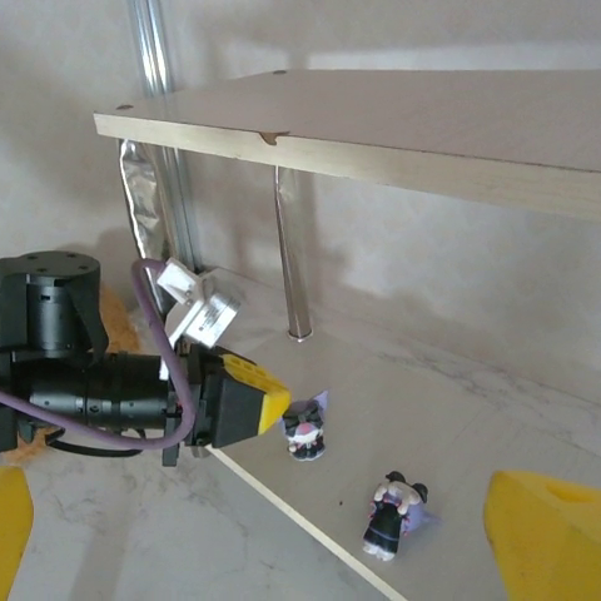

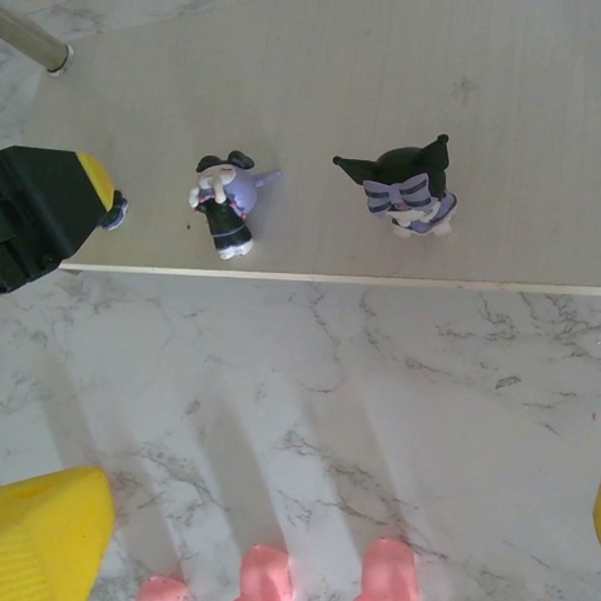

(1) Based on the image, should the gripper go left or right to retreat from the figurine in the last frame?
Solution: left
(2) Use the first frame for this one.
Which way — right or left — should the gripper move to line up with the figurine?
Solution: right
